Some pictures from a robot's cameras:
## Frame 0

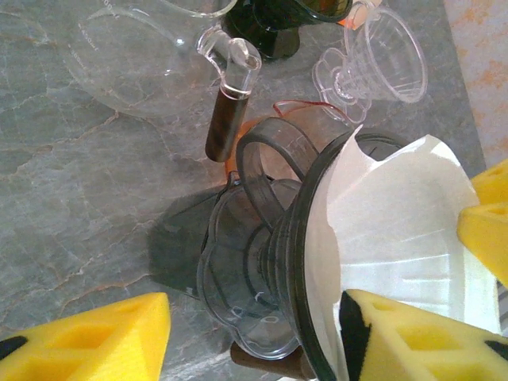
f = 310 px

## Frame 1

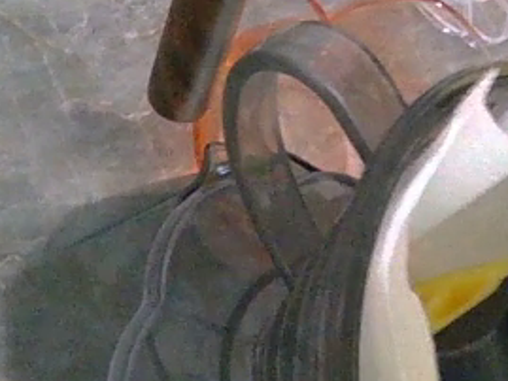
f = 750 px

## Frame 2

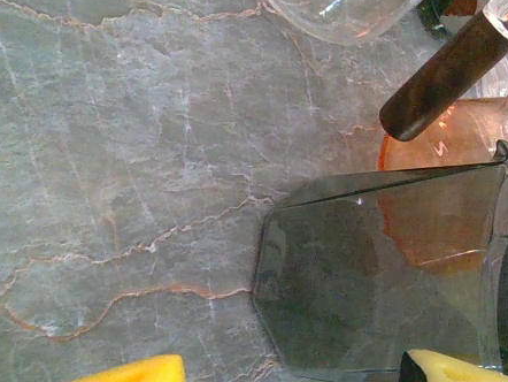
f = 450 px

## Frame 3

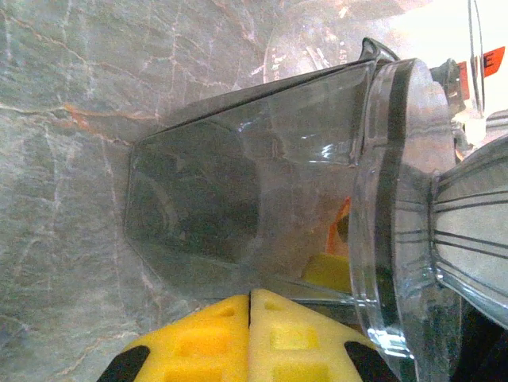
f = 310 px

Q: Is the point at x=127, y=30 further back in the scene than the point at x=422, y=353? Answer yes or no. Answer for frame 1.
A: Yes.
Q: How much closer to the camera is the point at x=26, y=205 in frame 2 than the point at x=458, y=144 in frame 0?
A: 16.4in.
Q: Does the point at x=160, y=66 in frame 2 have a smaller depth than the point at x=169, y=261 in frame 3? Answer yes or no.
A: No.
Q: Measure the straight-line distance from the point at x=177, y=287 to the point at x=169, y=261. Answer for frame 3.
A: About 0.5in.
